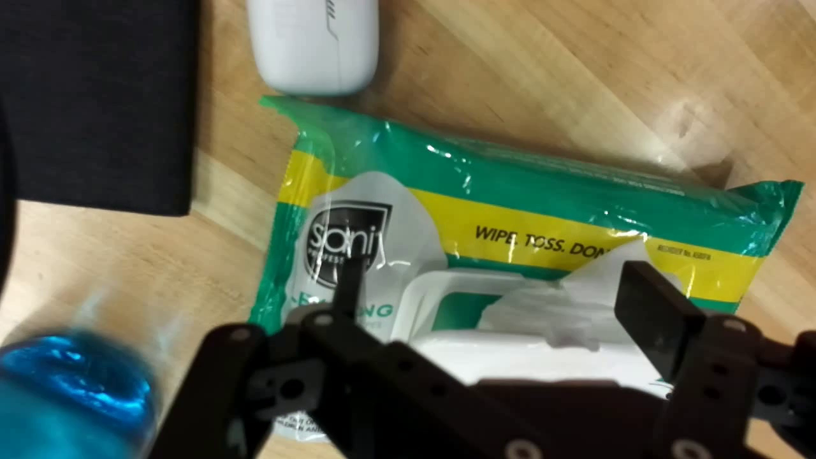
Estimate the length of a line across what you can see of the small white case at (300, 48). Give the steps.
Real size ~ 4.6 cm
Opposite edges: (252, 48), (378, 48)
Apparent size = 378 - 252 = 126 px
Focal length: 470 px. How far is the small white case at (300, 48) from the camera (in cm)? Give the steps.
Depth = focal length * real size / apparent size = 470 * 4.6 / 126 = 17.2 cm
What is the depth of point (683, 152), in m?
0.228
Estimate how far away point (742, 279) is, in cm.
20.5
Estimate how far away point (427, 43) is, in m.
0.198
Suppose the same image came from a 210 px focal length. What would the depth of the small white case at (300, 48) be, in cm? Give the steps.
Depth = focal length * real size / apparent size = 210 * 4.6 / 126 = 7.7 cm
